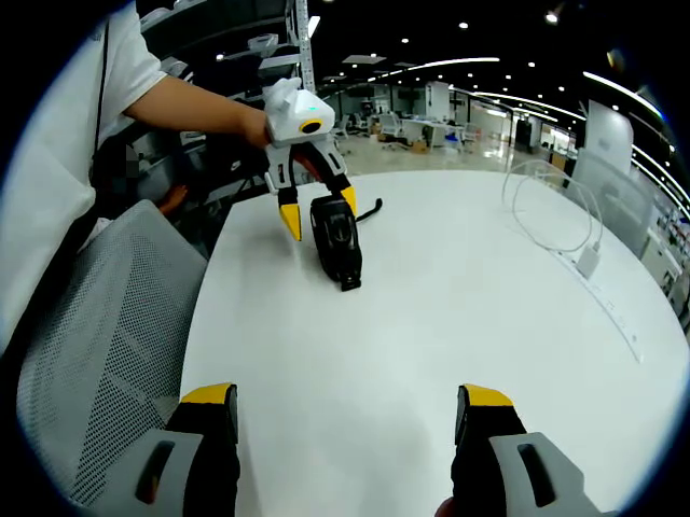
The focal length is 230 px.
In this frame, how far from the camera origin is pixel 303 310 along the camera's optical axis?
0.238 meters

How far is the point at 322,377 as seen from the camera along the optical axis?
18.0cm

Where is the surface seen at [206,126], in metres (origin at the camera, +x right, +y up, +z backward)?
(-0.216, 0.226, -0.242)

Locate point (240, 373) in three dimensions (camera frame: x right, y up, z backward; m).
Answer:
(-0.100, -0.092, -0.182)

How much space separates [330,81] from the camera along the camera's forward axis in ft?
12.688

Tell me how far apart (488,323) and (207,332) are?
0.310 metres

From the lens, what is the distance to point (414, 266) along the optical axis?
281mm

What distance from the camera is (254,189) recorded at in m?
0.957

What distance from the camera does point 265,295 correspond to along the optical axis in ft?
0.853

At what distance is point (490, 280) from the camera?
251 millimetres

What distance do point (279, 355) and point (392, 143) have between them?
15.807ft

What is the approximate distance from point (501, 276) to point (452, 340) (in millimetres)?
135

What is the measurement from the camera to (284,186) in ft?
0.873

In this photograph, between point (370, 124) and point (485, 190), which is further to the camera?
point (370, 124)

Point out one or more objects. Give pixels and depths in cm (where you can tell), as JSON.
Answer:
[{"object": "grey mesh chair", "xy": [98, 324]}, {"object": "tape measure", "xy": [336, 240], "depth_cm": 23.8}]

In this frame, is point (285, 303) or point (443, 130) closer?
point (285, 303)

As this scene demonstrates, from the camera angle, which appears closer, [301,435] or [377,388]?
[301,435]

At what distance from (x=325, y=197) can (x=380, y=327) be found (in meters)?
0.158
